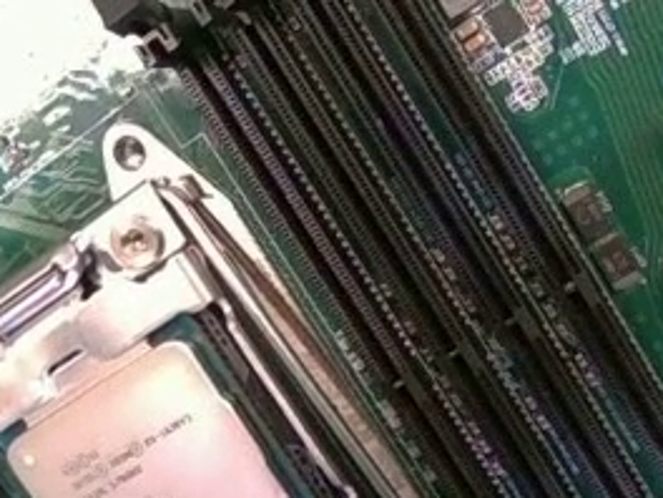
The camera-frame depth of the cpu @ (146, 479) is 16.5 cm.
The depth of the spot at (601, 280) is 14.8 cm.
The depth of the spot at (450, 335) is 15.1 cm.
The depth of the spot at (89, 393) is 16.6 cm.
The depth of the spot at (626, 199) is 14.6 cm.
